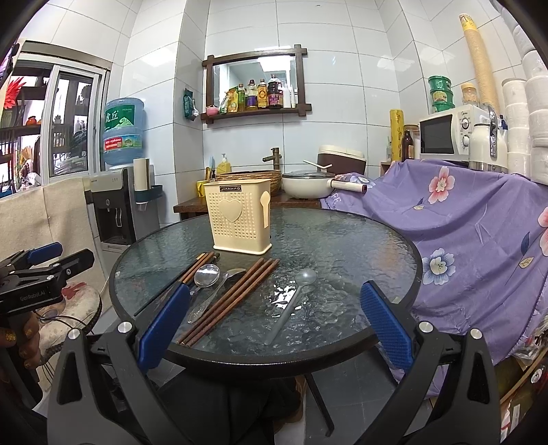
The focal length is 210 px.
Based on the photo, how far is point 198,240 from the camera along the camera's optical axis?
22.41 inches

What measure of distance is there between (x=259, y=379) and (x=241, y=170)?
4.631 feet

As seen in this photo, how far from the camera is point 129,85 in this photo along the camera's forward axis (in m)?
0.970

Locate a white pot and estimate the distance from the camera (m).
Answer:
(305, 187), 1.010 m

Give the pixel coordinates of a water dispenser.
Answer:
(116,205)

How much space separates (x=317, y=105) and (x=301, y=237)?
1.141 meters

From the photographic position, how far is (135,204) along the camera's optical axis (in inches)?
37.48

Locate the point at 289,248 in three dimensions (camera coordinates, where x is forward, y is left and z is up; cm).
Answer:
(48.6, -3.7, -6.2)

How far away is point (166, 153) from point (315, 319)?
119.6cm

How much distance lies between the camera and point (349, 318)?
0.244 m

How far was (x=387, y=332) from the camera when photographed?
0.074 m

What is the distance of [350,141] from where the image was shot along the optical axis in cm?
133.2

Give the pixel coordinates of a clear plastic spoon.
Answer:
[293,298]

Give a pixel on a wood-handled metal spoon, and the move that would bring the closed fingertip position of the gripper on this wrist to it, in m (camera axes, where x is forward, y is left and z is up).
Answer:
[206, 276], offset (0.207, 0.114, -0.056)

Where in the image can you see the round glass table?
(343, 240)

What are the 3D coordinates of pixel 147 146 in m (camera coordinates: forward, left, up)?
(1.078, 0.780, 0.462)

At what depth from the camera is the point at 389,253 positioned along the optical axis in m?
0.419

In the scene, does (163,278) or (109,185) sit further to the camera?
(109,185)

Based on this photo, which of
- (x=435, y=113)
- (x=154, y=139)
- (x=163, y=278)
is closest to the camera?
(x=163, y=278)

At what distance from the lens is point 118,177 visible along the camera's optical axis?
840 mm

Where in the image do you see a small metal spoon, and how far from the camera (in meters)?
[214,294], 0.305 meters

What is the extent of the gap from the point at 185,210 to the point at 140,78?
98.8cm

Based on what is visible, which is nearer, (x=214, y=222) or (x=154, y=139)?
(x=214, y=222)
